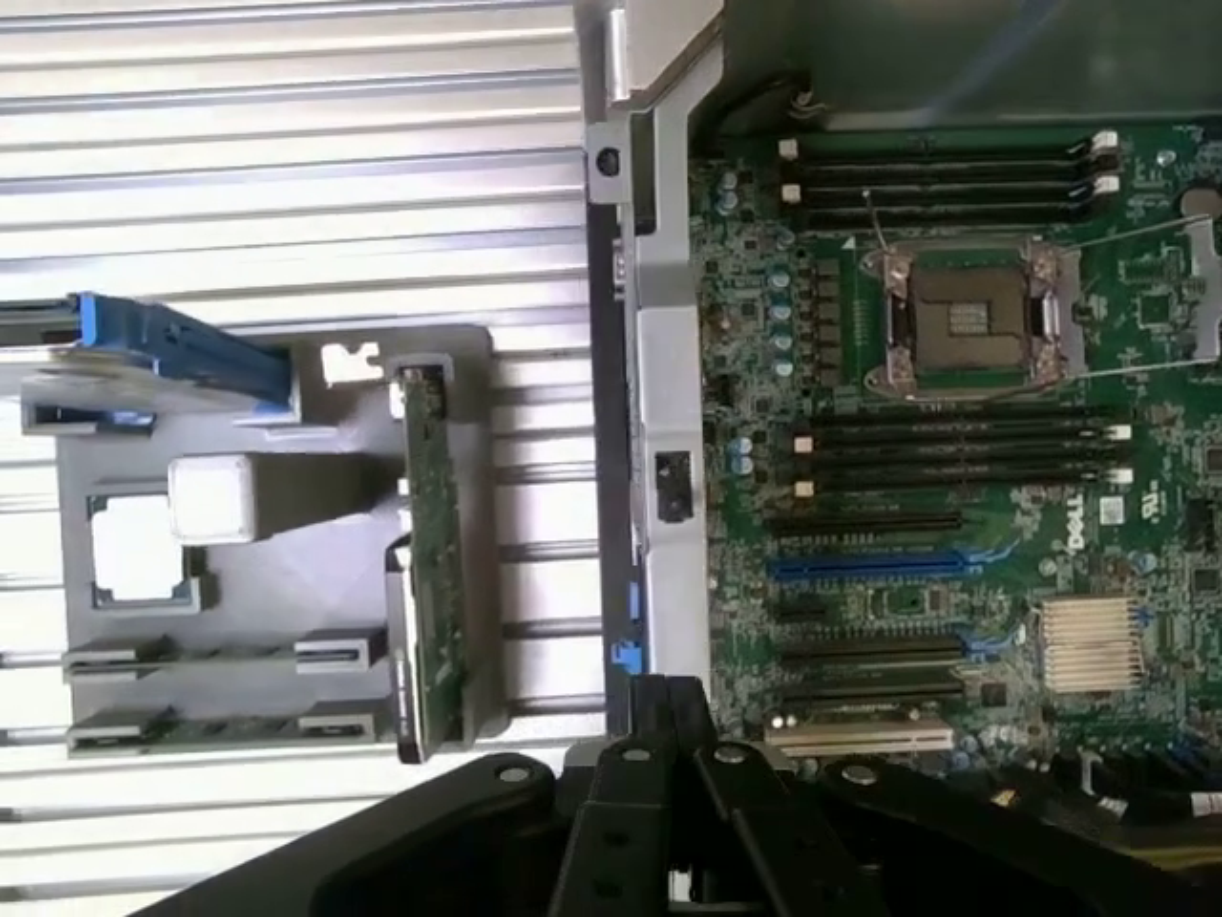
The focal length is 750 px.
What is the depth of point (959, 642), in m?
0.355
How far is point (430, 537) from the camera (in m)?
0.319
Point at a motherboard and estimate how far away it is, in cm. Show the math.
Pixel: (961, 323)
Edge pixels: (955, 133), (966, 769)
Span in pixels = √((966 − 955)² + (769 − 133)²) = 636 px
Real span ≈ 30.4 cm
Depth = focal length × real span ÷ span in pixels = 750 × 30.4 ÷ 636 = 35.8 cm
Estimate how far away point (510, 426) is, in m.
0.381
